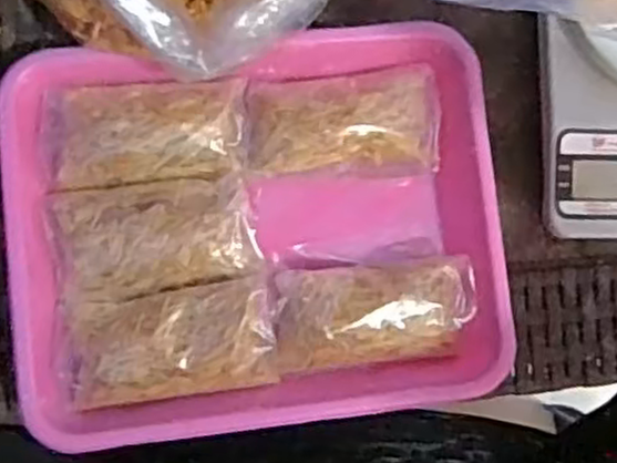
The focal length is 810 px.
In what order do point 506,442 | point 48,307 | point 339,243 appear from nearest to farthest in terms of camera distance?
1. point 48,307
2. point 339,243
3. point 506,442

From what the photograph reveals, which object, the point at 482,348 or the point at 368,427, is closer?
the point at 482,348

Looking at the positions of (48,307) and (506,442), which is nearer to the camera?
(48,307)

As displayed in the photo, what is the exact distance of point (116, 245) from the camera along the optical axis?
365 millimetres

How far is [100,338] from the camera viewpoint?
364 millimetres

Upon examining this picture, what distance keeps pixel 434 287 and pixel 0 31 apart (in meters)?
0.246

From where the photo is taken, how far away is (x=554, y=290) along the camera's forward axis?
1.352 feet

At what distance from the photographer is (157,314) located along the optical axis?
1.198ft

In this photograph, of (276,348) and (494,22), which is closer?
(276,348)

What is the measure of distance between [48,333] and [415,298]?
0.543 ft

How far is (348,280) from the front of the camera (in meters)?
0.379

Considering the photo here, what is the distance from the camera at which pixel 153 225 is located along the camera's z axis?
36.7 cm

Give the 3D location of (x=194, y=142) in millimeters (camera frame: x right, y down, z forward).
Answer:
(-52, -41, 372)

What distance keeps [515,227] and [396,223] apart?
6.4cm

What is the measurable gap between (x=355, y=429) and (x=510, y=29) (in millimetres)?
269

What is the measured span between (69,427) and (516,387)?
21.6 cm

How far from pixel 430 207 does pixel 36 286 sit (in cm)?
19.0

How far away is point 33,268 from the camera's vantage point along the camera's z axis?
36.0 centimetres

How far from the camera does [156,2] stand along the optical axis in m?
0.323

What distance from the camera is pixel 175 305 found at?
1.203 ft

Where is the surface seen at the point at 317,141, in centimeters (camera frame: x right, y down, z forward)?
(0.4, -4.2, 37.7)

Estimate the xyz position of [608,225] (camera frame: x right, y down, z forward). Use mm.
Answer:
(151, -3, 404)

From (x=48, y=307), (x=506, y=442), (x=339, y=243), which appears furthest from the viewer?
(x=506, y=442)
